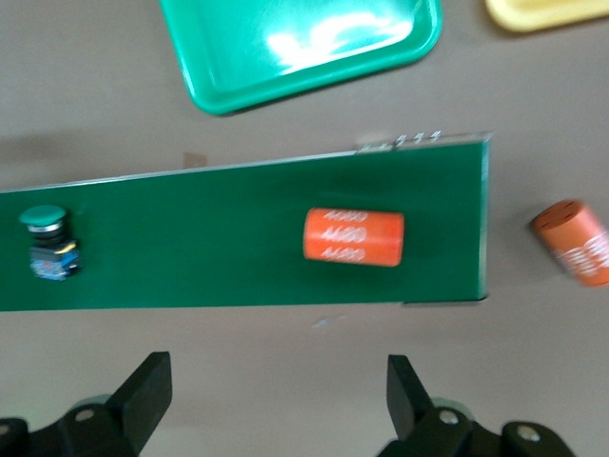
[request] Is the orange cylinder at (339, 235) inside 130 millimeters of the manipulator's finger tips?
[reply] no
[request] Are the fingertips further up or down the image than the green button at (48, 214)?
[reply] down
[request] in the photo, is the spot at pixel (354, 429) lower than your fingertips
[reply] yes
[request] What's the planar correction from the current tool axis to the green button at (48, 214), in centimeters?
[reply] left by 26.7 centimeters, up by 4.9 centimeters
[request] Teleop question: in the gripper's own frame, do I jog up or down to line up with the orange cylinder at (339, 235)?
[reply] up
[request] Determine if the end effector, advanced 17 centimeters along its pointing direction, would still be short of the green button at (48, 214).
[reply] yes
